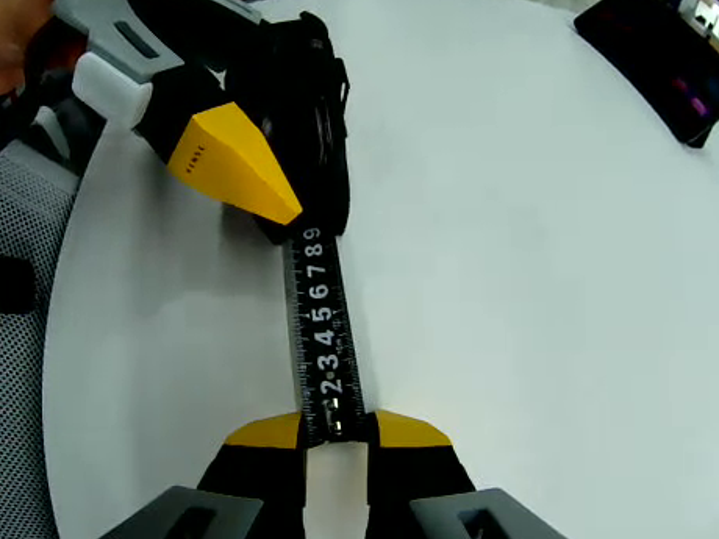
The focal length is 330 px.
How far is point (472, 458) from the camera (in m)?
0.110
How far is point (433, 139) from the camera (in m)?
0.180
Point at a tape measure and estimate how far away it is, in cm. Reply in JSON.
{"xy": [325, 363], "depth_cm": 11.5}
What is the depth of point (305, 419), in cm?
10.4
